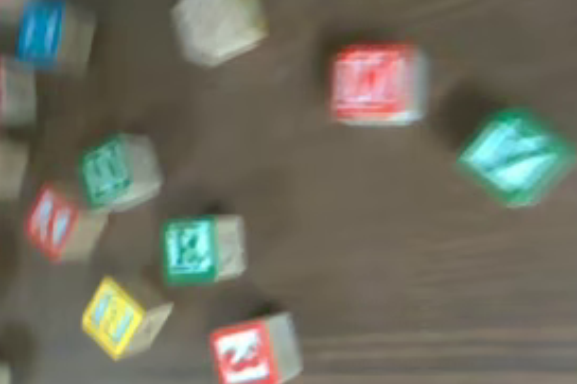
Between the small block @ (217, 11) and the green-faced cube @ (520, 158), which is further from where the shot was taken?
The small block
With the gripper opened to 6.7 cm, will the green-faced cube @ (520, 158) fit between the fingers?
Yes
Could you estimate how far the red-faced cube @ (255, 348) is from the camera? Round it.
32 cm
